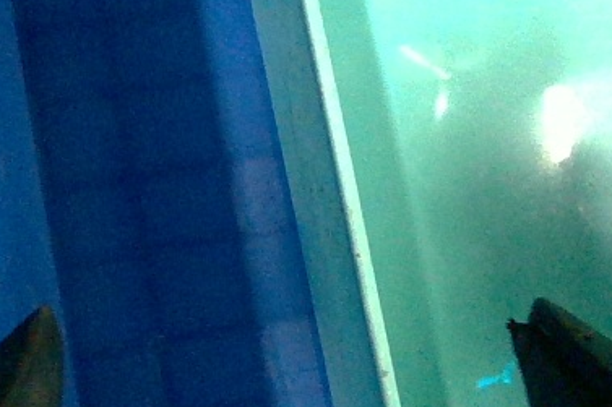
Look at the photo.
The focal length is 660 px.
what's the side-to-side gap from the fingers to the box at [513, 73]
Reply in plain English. To line the gripper up with the box at [513, 73], it needs to move 103 millimetres to the right.
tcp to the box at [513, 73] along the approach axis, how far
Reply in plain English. The approach depth from the fingertips to the box at [513, 73] is about 172 millimetres.
